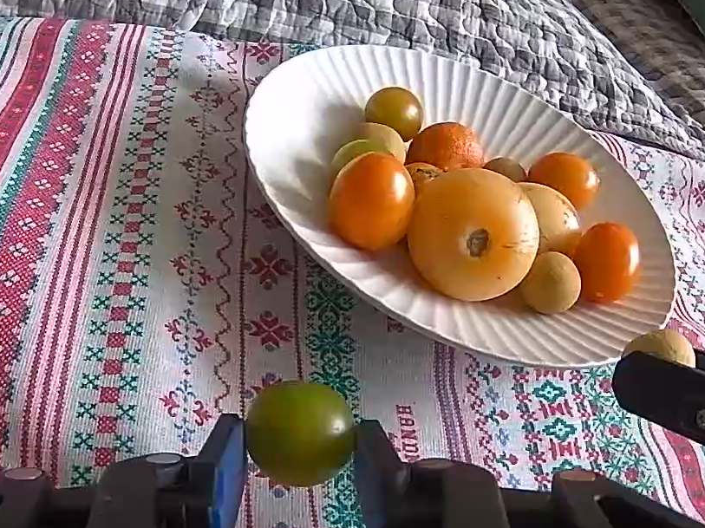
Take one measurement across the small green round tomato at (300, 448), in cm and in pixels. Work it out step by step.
Actual span ≈ 2.5 cm
Opposite edges: (300, 381), (300, 486)
Span in the image = 486 - 381 = 105 px
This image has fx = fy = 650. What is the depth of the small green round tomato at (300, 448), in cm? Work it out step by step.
Distance = focal length * actual span / span in the image = 650 * 2.5 / 105 = 15.5 cm
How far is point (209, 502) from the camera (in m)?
0.101
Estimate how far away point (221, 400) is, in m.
0.215
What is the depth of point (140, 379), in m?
0.202
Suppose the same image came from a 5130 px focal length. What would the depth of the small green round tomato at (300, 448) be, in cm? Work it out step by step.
Distance = focal length * actual span / span in the image = 5130 * 2.5 / 105 = 122.1 cm
